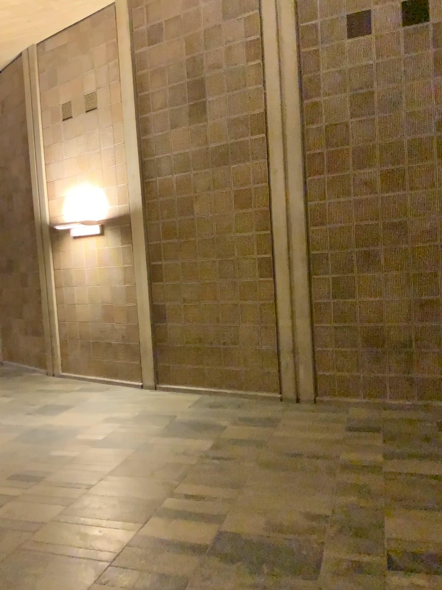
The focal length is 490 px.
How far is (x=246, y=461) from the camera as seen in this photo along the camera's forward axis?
146 inches

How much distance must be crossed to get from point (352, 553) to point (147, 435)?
2281mm

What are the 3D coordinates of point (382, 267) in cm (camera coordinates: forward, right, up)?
(480, 159, 21)

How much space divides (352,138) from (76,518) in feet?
13.3

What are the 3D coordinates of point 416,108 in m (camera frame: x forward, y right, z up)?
(4.58, 1.84, 1.69)

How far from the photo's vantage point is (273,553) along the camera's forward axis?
2.52 m

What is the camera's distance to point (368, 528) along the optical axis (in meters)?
2.70

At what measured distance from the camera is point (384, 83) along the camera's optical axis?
4.71 metres

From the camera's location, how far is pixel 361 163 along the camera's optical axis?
480 centimetres

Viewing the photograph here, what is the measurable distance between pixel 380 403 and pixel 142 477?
254 centimetres

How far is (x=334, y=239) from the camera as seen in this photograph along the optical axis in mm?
4973

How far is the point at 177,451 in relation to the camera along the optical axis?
13.0ft

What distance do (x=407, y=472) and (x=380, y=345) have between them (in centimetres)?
170

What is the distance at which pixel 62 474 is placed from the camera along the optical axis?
11.9 ft

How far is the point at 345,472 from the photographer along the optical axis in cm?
340

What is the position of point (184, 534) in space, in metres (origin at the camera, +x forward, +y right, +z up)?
(2.74, -0.20, -1.38)

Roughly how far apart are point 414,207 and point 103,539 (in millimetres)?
3823
